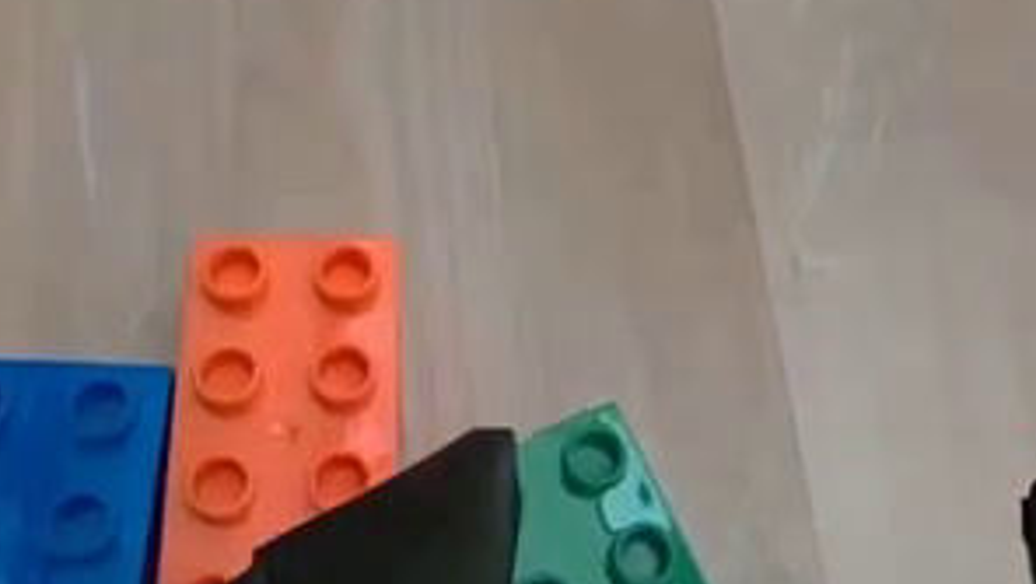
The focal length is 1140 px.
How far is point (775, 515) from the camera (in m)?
0.192
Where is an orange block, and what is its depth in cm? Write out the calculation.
Position in the image: (288, 379)
Edges: (174, 419), (397, 439)
Span in pixels = sqrt((397 - 174)^2 + (439 - 419)^2) = 224 px
Physical span ≈ 3.1 cm
Distance from the camera = focal length * physical span / span in pixels = 1140 * 3.1 / 224 = 15.8 cm
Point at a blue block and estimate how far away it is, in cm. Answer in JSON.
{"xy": [22, 543], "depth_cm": 14.9}
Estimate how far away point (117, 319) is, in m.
0.184
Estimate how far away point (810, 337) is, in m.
0.208
